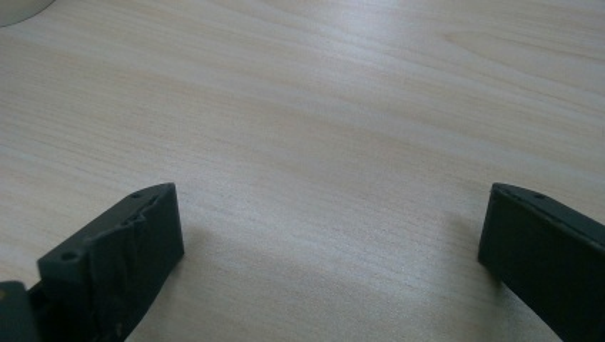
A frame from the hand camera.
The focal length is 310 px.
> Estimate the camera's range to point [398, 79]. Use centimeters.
It's about 13.5 cm away.
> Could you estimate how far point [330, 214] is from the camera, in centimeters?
About 10.9 cm from the camera.
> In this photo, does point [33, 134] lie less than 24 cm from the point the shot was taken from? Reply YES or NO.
YES
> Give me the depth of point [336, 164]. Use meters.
Approximately 0.117 m.
